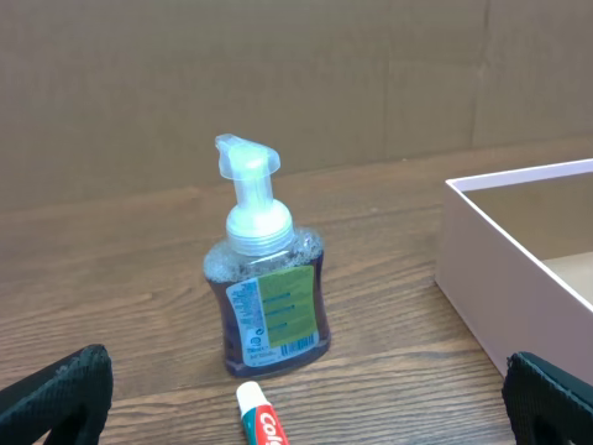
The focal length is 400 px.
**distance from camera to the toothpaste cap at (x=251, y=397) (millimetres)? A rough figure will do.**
263 millimeters

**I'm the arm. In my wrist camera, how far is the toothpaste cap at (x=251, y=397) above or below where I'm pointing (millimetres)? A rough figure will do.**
146 millimeters down

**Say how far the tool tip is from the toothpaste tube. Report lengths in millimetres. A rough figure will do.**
177 millimeters

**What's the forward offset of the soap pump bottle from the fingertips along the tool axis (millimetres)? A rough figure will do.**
145 millimeters

